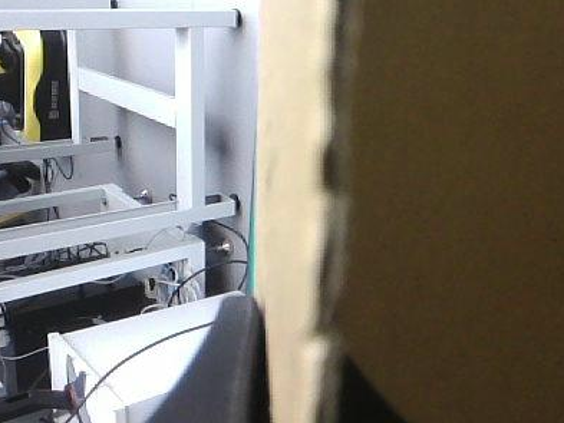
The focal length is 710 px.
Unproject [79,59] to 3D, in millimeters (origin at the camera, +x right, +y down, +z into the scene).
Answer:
(-992, -747, 3420)

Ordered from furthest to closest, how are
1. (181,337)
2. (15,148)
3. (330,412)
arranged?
(15,148), (181,337), (330,412)

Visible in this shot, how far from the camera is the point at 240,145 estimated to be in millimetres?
2344

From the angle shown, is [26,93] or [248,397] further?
[26,93]

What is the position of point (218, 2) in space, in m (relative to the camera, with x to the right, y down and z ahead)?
(-0.211, -0.703, 2.330)

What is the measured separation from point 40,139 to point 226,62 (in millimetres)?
1594

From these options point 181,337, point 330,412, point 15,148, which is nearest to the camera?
point 330,412

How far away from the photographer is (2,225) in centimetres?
300.4

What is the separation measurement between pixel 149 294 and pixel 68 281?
15.10 inches

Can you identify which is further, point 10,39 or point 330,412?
point 10,39

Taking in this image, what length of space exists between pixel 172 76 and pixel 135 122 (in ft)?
1.452

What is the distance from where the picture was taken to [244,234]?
95.65 inches

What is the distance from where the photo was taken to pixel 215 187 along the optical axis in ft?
8.264

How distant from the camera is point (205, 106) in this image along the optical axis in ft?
8.146

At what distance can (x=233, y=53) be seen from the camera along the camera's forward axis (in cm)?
229.8

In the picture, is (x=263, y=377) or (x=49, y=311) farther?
(x=49, y=311)

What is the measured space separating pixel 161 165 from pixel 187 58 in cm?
70.5

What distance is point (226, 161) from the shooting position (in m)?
2.439

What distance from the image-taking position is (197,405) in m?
0.084

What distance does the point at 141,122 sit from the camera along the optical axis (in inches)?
117.58

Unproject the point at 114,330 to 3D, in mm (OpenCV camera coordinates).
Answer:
(-463, 327, 1982)

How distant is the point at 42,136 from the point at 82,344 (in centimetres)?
192.5

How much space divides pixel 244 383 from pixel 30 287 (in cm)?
219.0
